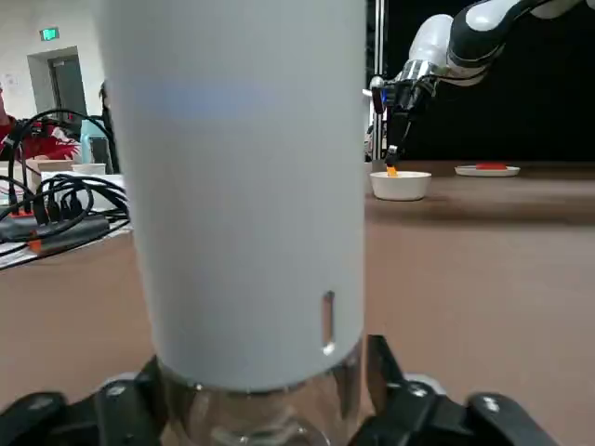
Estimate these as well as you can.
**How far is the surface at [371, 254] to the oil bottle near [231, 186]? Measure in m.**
0.327 m

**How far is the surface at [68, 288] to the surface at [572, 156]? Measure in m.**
1.878 m

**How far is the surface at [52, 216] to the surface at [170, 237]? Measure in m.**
0.488 m

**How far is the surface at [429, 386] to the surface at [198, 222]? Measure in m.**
0.080 m

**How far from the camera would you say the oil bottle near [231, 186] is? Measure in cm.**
7.6 cm

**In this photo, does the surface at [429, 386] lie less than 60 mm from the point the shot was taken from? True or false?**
false

